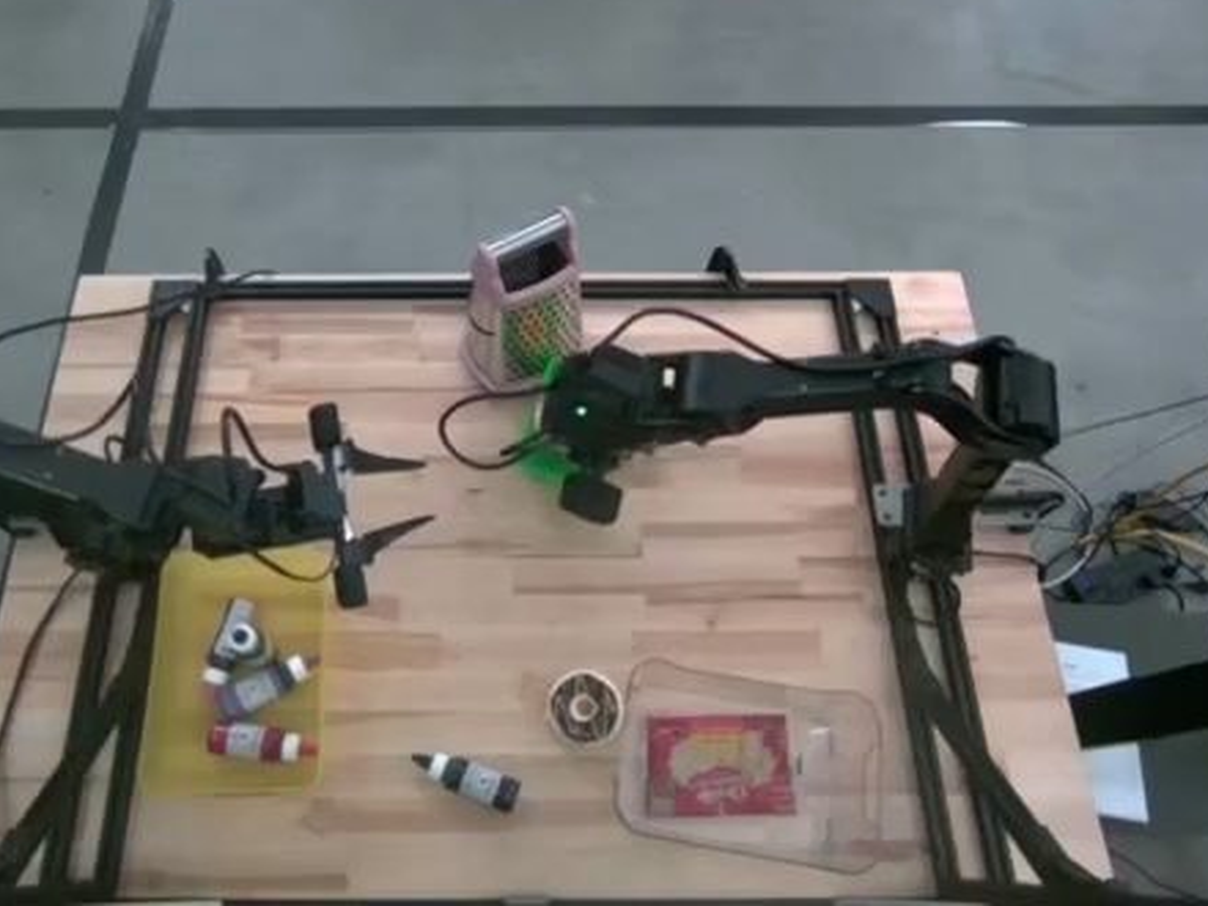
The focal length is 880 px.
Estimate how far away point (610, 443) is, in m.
0.880
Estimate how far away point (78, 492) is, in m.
0.744
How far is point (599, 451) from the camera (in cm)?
90.8
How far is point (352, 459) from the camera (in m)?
0.793
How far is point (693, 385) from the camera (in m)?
0.766
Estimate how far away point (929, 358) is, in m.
0.675
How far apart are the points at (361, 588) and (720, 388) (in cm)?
36.0
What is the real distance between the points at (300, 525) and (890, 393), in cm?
49.2
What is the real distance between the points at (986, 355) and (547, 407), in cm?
38.9
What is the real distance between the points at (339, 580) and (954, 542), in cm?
61.3
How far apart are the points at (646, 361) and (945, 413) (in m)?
0.253
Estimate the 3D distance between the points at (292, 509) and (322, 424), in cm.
8.2
